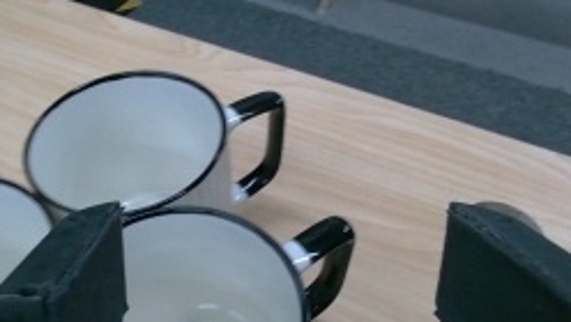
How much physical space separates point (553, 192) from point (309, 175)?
0.495 feet

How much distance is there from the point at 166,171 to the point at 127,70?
182mm

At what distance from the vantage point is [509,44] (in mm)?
1469

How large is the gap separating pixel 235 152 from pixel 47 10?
0.25 m

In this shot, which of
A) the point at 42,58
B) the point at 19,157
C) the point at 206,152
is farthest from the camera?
the point at 42,58

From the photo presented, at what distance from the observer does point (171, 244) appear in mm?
186

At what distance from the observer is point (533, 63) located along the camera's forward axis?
4.643 feet

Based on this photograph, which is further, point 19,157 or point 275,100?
point 19,157

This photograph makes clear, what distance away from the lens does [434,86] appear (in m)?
1.34

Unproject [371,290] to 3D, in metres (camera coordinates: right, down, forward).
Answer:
(0.046, 0.071, 0.271)

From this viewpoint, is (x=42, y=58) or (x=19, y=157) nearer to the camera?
(x=19, y=157)

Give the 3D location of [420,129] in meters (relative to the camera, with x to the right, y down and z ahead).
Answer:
(0.092, -0.021, 0.360)

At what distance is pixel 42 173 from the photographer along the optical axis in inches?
7.92

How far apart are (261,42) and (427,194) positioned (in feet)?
3.89

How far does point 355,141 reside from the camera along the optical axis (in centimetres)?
34.9

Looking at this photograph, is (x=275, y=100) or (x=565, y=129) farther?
(x=565, y=129)

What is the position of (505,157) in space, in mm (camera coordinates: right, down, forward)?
(143, -1, 344)

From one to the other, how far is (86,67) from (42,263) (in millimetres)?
357

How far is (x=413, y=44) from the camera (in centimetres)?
145.4

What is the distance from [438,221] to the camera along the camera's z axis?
30.5 cm

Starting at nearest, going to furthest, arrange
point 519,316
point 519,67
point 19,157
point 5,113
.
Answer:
point 519,316
point 19,157
point 5,113
point 519,67

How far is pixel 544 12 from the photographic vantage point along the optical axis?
1576 millimetres

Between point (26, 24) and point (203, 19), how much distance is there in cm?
112.2
